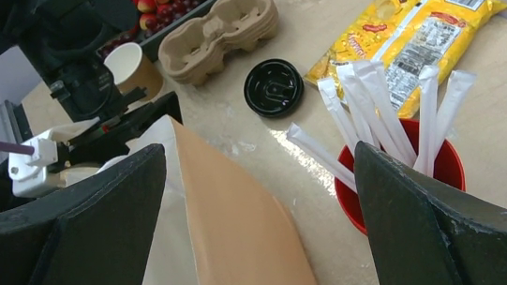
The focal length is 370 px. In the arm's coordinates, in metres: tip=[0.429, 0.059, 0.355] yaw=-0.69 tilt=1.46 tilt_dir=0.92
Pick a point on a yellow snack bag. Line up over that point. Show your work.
Yellow snack bag: at (414, 30)
Where the gripper would land: (377, 273)
Error right in the picture ≈ 0.107 m
Error up in the picture ≈ 0.297 m
Picture right, in the arm's axes = (cos(yaw), sin(yaw)) = (cos(-0.69), sin(-0.69)) = (0.771, -0.637)
Picture up, in the arm's axes = (-sin(yaw), cos(yaw)) = (0.637, 0.771)
Move = error right × picture right + error up × picture up = 0.107 × (0.771, -0.637) + 0.297 × (0.637, 0.771) = (0.272, 0.161) m
Target = tip + move = (0.429, 0.059) + (0.272, 0.161) = (0.701, 0.220) m
Length of the move = √(0.272² + 0.161²) = 0.316 m
Already lined up (within 0.02 m)? 0.316 ≥ 0.02, so no
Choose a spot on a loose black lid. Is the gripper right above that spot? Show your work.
Loose black lid: at (274, 87)
Where the gripper would land: (377, 273)
Error right in the picture ≈ -0.107 m
Error up in the picture ≈ 0.266 m
Picture right, in the arm's axes = (cos(yaw), sin(yaw)) = (cos(-0.69), sin(-0.69)) = (0.771, -0.637)
Picture up, in the arm's axes = (-sin(yaw), cos(yaw)) = (0.637, 0.771)
Move = error right × picture right + error up × picture up = -0.107 × (0.771, -0.637) + 0.266 × (0.637, 0.771) = (0.087, 0.273) m
Target = tip + move = (0.429, 0.059) + (0.087, 0.273) = (0.516, 0.332) m
Length of the move = √(0.087² + 0.273²) = 0.287 m
Lined up (within 0.02 m)? 0.287 ≥ 0.02, so no
